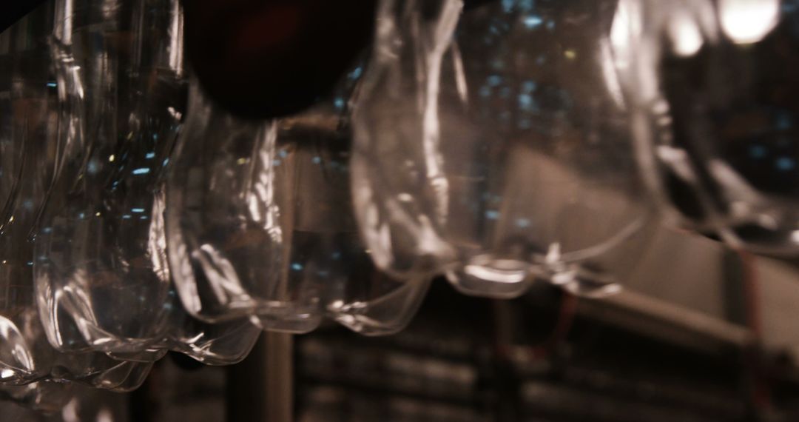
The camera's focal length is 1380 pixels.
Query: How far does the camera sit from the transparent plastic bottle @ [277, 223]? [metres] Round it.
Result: Maybe 0.46 metres.
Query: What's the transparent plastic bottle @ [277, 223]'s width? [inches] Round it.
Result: The transparent plastic bottle @ [277, 223]: about 4 inches.
